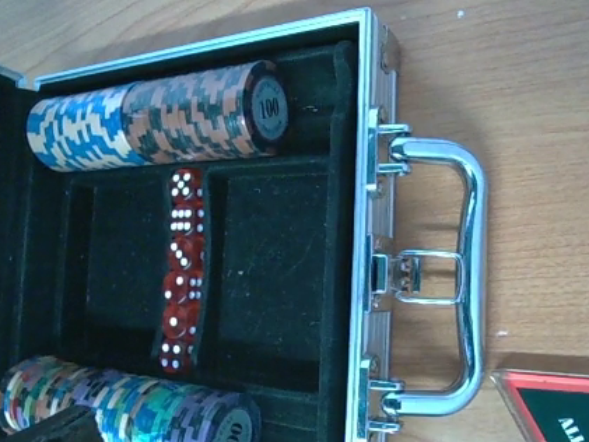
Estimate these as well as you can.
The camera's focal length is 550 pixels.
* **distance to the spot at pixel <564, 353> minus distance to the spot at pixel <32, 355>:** -11.2 centimeters.
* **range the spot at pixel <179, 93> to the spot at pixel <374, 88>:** 8.6 centimeters.
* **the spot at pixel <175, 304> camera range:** 26.3 centimeters.
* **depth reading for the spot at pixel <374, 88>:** 20.9 centimeters.
